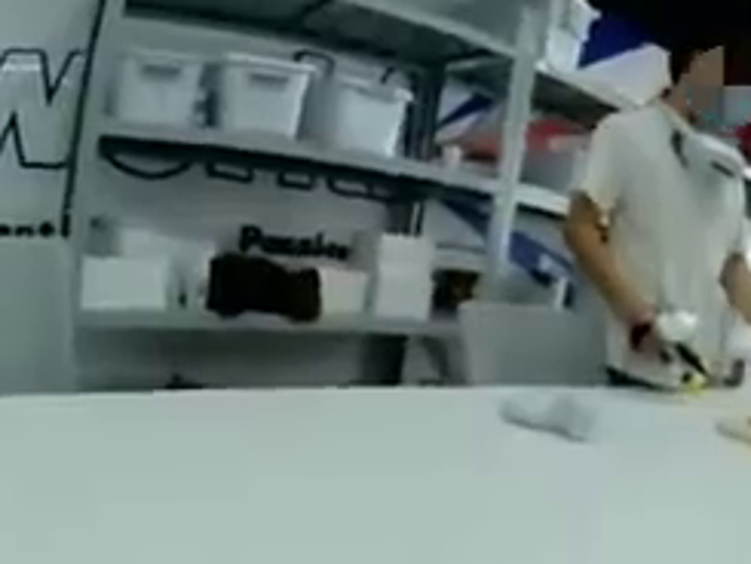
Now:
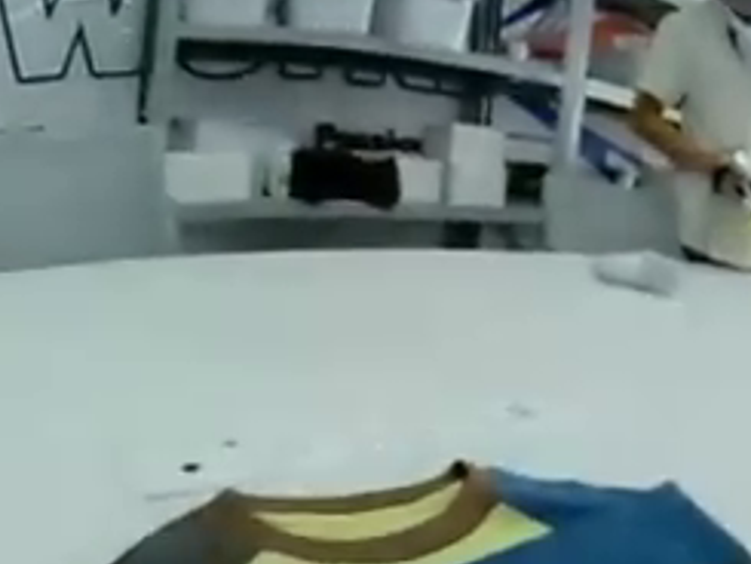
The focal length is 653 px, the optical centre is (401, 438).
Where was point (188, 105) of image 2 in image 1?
[112, 204]
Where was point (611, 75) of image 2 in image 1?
[545, 179]
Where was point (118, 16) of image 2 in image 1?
[52, 104]
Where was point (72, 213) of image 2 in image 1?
out of view
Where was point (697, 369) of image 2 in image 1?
[598, 553]
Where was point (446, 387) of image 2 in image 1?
out of view
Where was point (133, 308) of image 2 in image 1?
out of view
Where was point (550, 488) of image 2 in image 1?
out of view
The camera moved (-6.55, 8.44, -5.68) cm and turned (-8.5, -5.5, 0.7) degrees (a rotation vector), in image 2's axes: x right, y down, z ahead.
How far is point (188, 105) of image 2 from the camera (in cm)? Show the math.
In image 1: (112, 204)
Lens distortion: too large to triangulate
Depth by eye ≈ 212.9 cm
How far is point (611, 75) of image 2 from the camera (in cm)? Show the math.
In image 1: (545, 179)
Lens distortion: too large to triangulate
Depth by eye ≈ 256.5 cm
